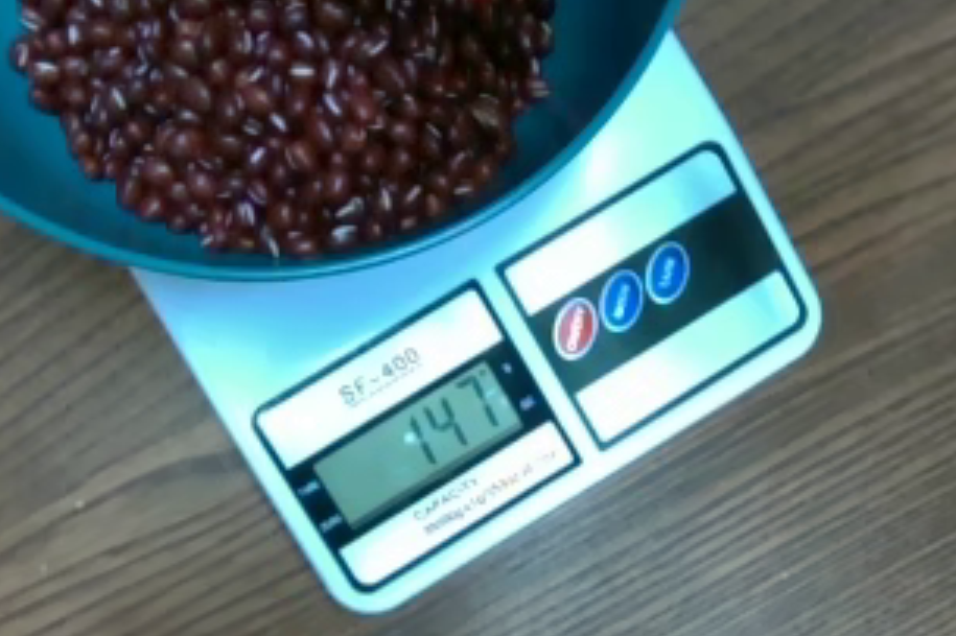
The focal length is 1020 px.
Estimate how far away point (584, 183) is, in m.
0.263
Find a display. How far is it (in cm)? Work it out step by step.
Location: (456, 424)
Endpoints: (334, 493), (505, 394)
Size in the image = √((505 - 334)² + (493 - 394)²) = 198 px
Actual size ≈ 5.1 cm
Depth = focal length · actual size / size in the image = 1020 · 5.1 / 198 = 26.3 cm
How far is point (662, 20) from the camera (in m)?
0.186
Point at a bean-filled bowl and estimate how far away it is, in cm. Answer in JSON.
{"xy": [239, 111], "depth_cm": 21.8}
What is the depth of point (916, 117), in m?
0.293
